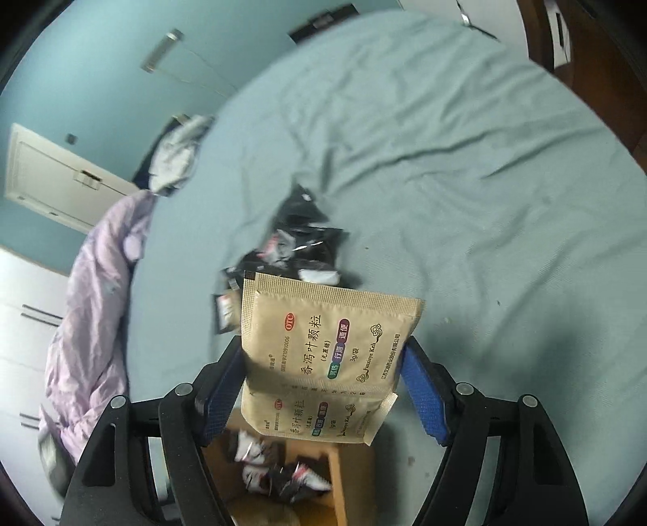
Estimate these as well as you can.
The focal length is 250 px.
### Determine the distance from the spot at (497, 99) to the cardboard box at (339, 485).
42.2 centimetres

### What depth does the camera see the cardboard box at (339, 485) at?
12.6 centimetres

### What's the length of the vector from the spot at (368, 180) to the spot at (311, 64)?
44.5 centimetres

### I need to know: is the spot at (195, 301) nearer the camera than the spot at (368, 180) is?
no

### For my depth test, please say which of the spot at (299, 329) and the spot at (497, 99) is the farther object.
the spot at (497, 99)

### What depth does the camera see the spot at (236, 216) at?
37.9 centimetres

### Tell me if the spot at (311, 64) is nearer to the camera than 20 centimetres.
no

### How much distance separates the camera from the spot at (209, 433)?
6.3 centimetres

